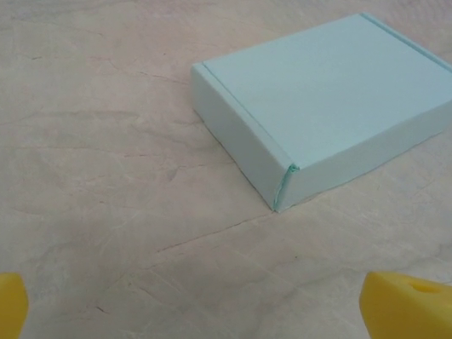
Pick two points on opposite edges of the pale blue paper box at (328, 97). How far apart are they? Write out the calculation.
Physical size ≈ 15.7 cm
Endpoints: (222, 144), (431, 53)
Apparent size = sqrt((431 - 222)^2 + (144 - 53)^2) = 228 px
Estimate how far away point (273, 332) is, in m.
0.16
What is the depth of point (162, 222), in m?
0.19
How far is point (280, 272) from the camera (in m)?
0.18
